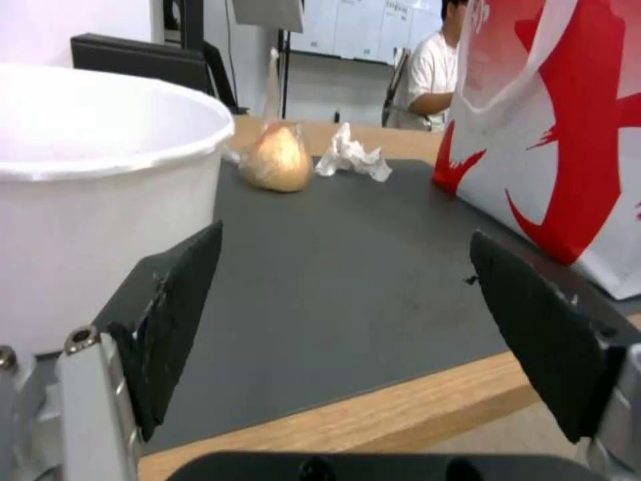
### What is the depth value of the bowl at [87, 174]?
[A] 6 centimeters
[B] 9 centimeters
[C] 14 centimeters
C

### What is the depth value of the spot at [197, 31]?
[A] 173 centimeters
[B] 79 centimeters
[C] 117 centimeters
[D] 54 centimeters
B

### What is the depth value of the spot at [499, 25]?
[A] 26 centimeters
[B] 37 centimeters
B

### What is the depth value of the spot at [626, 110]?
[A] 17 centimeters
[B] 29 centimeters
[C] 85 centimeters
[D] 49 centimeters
B

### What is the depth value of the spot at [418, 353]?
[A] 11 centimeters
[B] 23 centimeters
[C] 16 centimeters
B

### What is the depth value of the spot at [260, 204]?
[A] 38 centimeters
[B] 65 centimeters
A

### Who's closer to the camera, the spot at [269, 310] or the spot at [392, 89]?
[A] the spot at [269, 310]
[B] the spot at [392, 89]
A

